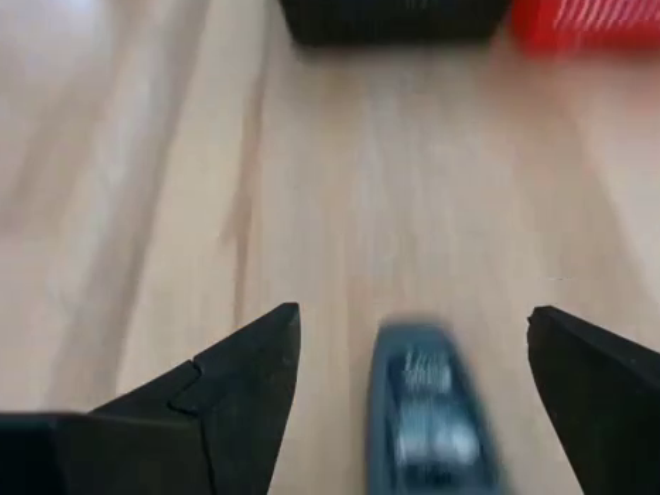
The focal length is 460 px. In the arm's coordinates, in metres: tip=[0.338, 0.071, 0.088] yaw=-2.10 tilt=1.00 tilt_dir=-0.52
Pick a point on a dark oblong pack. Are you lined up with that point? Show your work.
Dark oblong pack: pixel (427, 408)
Spot straight below the gripper: (401, 397)
Gap right in the picture ~ 0.009 m
Gap up in the picture ~ -0.003 m
Picture right, in the arm's axes = (cos(yaw), sin(yaw)) = (cos(-2.10), sin(-2.10)) = (-0.505, -0.863)
Picture up, in the arm's axes = (-sin(yaw), cos(yaw)) = (0.863, -0.505)
Move = gap right * picture right + gap up * picture up = 0.009 * (-0.505, -0.863) + (-0.003) * (0.863, -0.505) = (-0.007, -0.006) m
Goal = tip + move = (0.338, 0.071) + (-0.007, -0.006) = (0.331, 0.065) m
Distance to move = sqrt((-0.007)**2 + (-0.006)**2) = 0.009 m
Lined up (within 0.02 m)? 0.009 < 0.02, so yes
